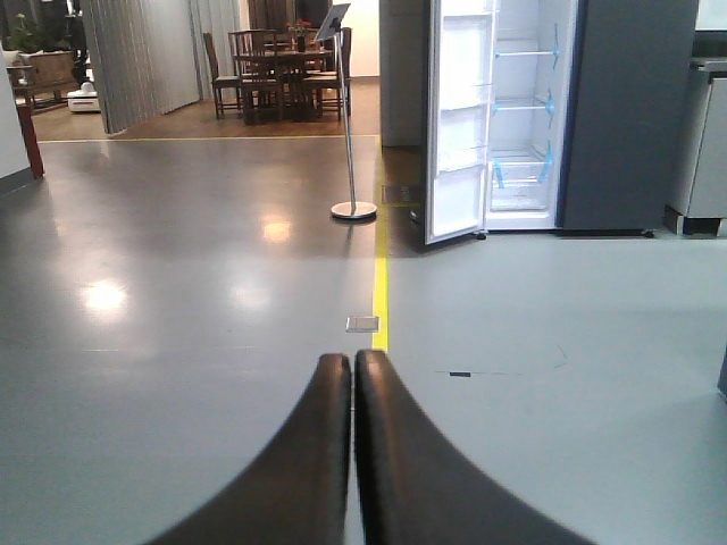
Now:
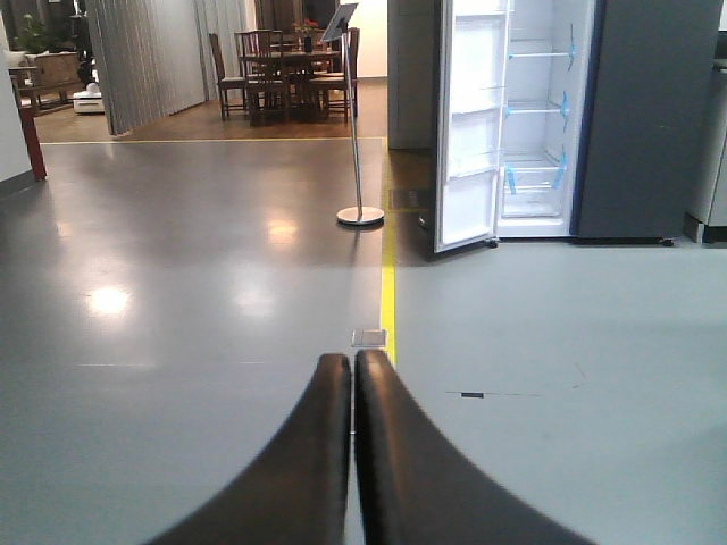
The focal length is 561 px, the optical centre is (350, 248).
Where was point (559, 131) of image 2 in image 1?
[545, 127]
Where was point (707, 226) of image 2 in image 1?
[686, 218]
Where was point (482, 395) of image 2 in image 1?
[469, 374]
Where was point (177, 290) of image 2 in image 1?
[177, 280]
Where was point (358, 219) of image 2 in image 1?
[351, 213]
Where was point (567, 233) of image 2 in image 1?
[553, 225]
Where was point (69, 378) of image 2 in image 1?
[76, 363]
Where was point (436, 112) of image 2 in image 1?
[426, 110]
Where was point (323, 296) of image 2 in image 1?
[318, 286]
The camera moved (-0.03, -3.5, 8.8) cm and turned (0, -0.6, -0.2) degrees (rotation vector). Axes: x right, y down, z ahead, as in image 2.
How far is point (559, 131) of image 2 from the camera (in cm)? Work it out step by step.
Match in image 1: (545, 127)
Lens distortion: small
With the camera's turn undone = (545, 127) rotated by (0, 0.6, 0.2) degrees = (552, 127)
Parallax in x = 552 - 559 = -7 px, too small to triangulate
Depth ~ 271.0 cm
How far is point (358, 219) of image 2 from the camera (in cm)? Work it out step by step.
Match in image 1: (351, 213)
Lens distortion: small
With the camera's turn undone = (351, 213) rotated by (0, 0.6, 0.2) degrees = (357, 213)
Parallax in y = 213 - 219 = -6 px, too small to triangulate
Depth ~ 301.6 cm
